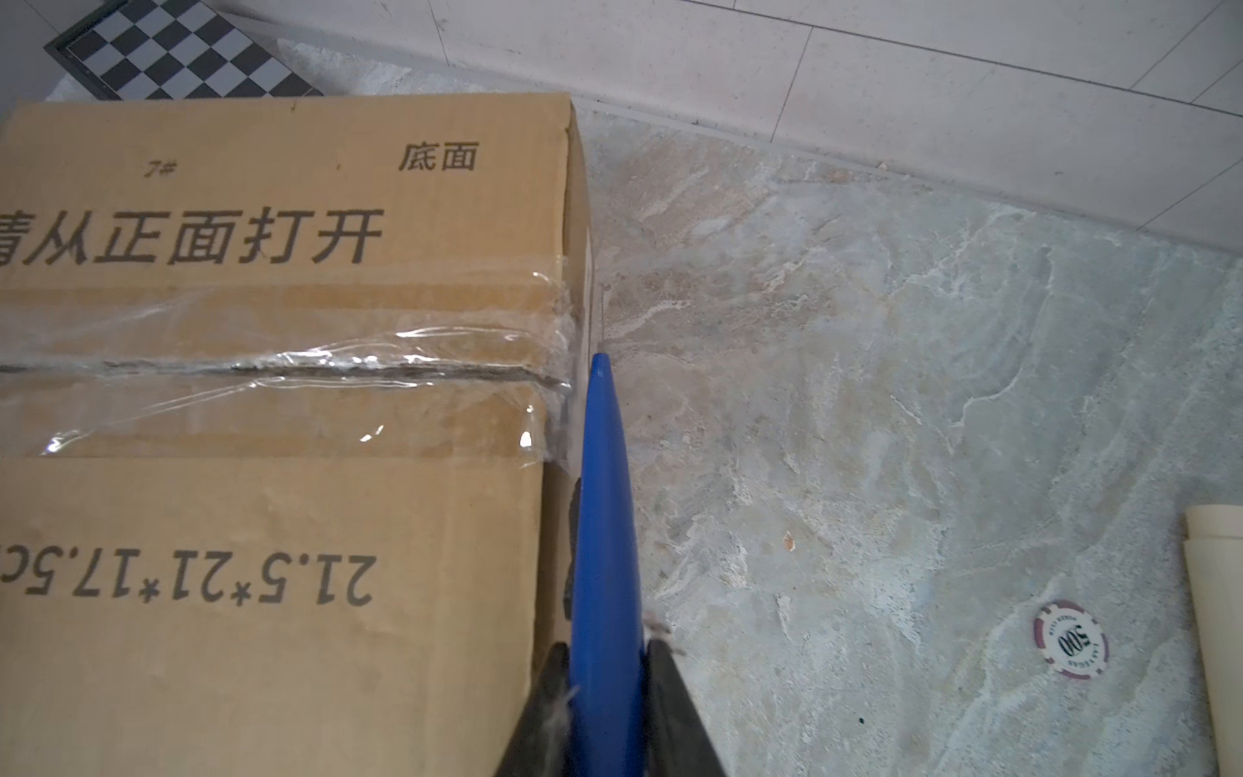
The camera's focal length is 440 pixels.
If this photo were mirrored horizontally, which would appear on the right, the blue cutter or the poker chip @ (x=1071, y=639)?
the blue cutter
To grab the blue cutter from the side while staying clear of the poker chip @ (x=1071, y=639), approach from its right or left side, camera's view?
left
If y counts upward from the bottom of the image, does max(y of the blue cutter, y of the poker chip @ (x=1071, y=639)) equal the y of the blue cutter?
yes
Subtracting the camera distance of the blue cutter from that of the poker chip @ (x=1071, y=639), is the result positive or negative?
positive
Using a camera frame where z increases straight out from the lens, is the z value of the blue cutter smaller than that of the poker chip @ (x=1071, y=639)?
yes
